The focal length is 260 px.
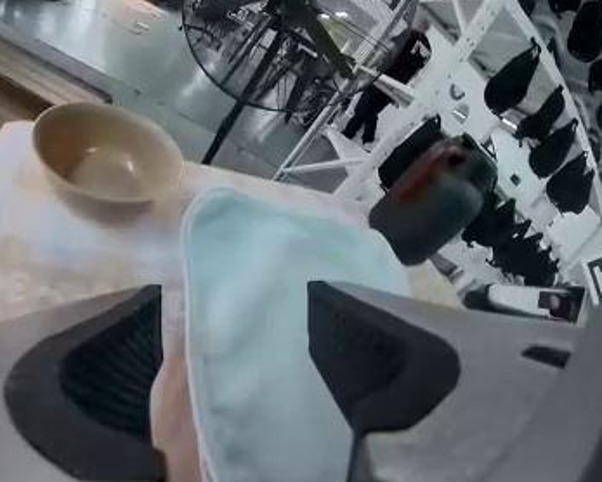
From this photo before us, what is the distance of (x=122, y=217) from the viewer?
0.179m

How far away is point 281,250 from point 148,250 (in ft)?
0.467

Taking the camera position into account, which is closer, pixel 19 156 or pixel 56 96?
pixel 19 156

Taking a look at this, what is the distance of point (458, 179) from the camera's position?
0.388 m

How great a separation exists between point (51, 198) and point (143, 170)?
3.22 inches

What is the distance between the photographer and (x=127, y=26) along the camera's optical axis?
1.543 meters

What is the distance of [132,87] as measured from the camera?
3.475ft

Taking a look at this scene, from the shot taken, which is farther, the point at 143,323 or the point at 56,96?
the point at 56,96

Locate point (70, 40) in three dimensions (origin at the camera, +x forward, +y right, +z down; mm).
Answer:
(888, -1413, -1170)

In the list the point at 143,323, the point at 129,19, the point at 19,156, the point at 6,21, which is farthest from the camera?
the point at 129,19

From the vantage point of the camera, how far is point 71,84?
85.8 centimetres

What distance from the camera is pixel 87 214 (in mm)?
153

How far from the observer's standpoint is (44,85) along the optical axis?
718mm

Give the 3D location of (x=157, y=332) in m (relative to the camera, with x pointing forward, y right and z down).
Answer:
(0.089, -0.050, 0.036)

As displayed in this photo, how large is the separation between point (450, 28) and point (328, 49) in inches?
34.14

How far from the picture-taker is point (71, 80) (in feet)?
2.859

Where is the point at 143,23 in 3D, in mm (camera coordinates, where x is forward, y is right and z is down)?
(1825, -1655, -2305)

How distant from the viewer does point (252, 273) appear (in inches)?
9.59

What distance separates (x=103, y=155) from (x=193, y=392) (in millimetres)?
201

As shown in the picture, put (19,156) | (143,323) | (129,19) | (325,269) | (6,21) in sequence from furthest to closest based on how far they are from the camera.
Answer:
(129,19) → (6,21) → (325,269) → (19,156) → (143,323)

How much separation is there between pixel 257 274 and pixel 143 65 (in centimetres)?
187.9

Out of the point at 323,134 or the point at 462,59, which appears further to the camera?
the point at 323,134

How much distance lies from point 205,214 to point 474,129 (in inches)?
38.34
